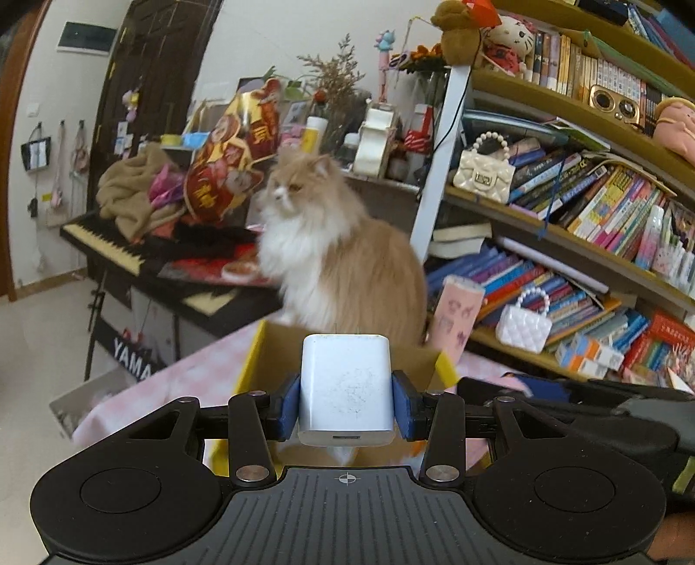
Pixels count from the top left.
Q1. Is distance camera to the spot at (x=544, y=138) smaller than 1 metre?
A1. yes

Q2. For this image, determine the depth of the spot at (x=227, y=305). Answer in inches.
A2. around 23.6 inches

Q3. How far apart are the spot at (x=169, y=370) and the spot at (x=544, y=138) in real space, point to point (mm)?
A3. around 836 millimetres

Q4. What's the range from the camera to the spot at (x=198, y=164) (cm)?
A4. around 78.6 centimetres

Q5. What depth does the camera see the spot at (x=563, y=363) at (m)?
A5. around 0.637 metres

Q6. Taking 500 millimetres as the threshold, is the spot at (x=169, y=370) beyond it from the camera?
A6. no

